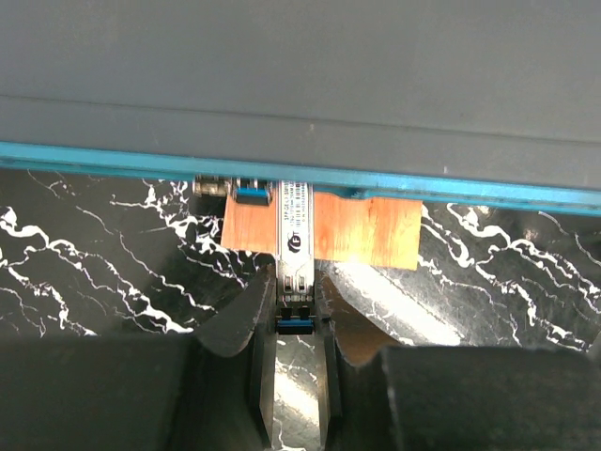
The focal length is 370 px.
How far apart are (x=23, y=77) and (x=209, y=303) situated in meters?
0.322

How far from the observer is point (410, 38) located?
124mm

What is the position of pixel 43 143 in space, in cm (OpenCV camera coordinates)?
(-8.6, -2.8, 12.1)

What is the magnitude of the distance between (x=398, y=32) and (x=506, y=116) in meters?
0.046

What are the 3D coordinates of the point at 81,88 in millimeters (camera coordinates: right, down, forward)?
(-74, -47, 122)

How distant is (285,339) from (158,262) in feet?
0.552

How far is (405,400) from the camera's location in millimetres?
38

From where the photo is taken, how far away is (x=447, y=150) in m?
0.123

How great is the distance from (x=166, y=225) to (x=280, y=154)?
333 millimetres

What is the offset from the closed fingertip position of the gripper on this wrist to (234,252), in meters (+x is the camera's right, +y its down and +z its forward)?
(-0.075, 0.007, 0.270)

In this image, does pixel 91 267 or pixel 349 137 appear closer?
pixel 349 137

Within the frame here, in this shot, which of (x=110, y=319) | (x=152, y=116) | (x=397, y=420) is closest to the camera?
(x=397, y=420)

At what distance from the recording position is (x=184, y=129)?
0.122 meters

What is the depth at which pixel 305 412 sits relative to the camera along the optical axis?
406mm

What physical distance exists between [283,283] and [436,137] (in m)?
0.072

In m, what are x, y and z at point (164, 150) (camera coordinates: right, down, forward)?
(-0.046, -0.026, 0.122)

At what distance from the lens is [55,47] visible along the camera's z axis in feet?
0.401

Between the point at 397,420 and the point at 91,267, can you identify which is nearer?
the point at 397,420

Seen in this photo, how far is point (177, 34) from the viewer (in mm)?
123

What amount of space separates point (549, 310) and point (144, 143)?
0.475m

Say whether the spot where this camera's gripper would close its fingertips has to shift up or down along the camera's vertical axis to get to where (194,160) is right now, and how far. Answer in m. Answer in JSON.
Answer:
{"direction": "up", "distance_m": 0.042}

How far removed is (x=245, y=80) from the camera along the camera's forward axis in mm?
123

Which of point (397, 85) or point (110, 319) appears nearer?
point (397, 85)

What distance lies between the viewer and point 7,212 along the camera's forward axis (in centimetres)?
41.5

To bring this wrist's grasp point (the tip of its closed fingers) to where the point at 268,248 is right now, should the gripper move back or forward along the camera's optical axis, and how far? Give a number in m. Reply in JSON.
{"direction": "forward", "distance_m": 0.258}

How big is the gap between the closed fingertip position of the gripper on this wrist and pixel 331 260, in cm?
27.4

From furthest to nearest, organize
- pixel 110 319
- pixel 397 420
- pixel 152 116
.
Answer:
pixel 110 319, pixel 152 116, pixel 397 420
